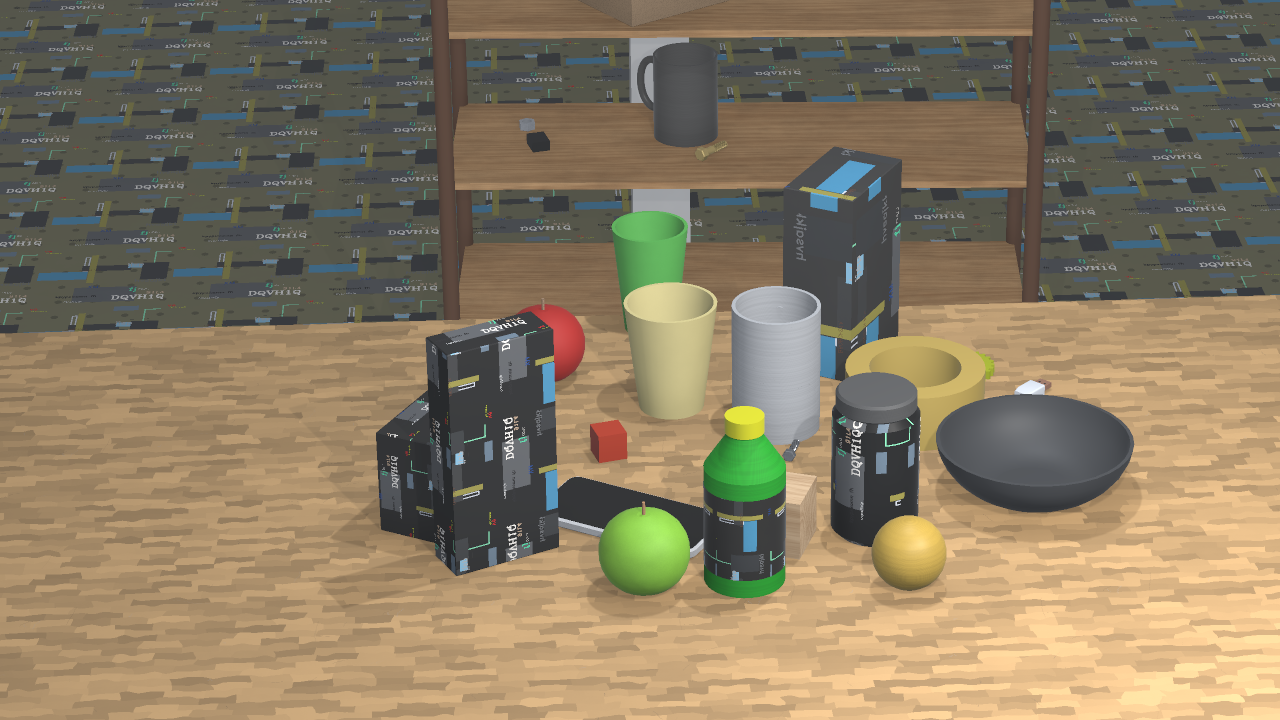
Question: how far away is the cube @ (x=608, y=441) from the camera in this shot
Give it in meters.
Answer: 2.84 m

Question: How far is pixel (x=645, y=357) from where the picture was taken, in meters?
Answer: 2.89 m

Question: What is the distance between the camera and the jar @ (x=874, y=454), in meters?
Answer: 2.67 m

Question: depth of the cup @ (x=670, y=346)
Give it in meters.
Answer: 2.87 m

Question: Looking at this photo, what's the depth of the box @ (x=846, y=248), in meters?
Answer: 2.91 m

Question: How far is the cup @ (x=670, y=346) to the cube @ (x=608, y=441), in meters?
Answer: 0.10 m

